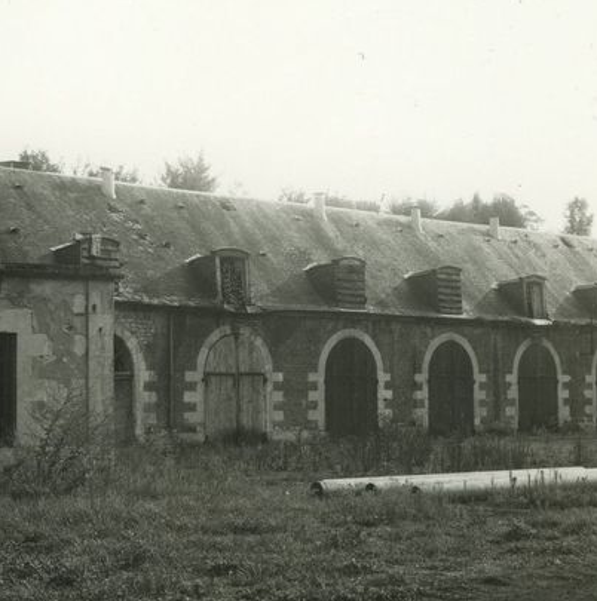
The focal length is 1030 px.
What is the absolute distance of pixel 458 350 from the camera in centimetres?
2771

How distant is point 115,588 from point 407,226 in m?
25.1

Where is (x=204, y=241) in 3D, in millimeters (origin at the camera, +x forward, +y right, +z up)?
(25182, -2318, 1456)

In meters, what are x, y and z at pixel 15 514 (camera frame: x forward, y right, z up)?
(9.79, -2.74, -2.07)

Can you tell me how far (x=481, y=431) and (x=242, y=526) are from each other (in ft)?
59.4

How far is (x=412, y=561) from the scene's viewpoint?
8.20m

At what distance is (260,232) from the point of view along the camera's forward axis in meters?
26.8

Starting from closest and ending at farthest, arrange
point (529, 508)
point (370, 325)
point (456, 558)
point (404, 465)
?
1. point (456, 558)
2. point (529, 508)
3. point (404, 465)
4. point (370, 325)

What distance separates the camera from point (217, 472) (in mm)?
15015

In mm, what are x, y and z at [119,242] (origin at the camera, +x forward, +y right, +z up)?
(23238, -4071, 1316)

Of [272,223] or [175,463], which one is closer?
[175,463]

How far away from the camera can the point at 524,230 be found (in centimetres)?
3494

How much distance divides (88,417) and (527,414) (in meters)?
16.9

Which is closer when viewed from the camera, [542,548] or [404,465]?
[542,548]

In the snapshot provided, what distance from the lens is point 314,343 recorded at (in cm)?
2485

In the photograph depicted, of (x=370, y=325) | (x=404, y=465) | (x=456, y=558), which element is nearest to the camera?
(x=456, y=558)

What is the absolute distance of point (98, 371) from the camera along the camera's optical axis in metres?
16.9

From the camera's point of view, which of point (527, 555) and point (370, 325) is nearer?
point (527, 555)

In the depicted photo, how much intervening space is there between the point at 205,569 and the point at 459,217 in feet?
160

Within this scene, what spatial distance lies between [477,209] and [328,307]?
32272 mm

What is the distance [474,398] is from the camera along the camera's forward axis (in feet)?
90.6

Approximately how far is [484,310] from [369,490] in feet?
54.1

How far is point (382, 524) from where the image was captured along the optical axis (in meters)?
10.3
